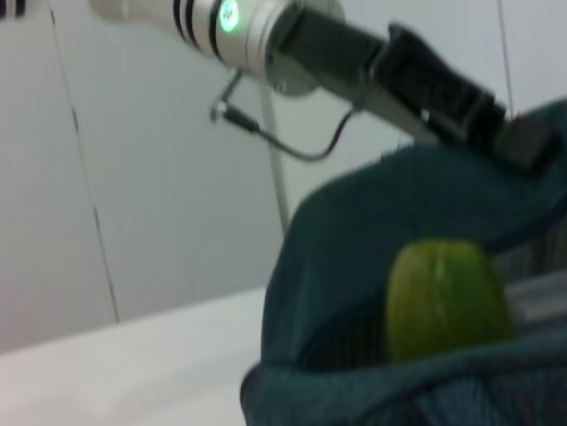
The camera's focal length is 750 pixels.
Between the point at (235,291) and the point at (249,312), the more distant from the lens is the point at (235,291).
The point at (45,271) sits 1.6 m from the camera.
The camera sees the point at (146,190) at a depth of 1.7 m.
A string stretched from the point at (146,190) to the point at (249,312) would measure 1.0 m.
Between the point at (106,372) and the point at (235,291), the distance is 1.1 m.
The point at (106,372) appears at a camera distance of 0.6 m.
From where the picture was taken, the point at (53,208) is about 1.6 m away.
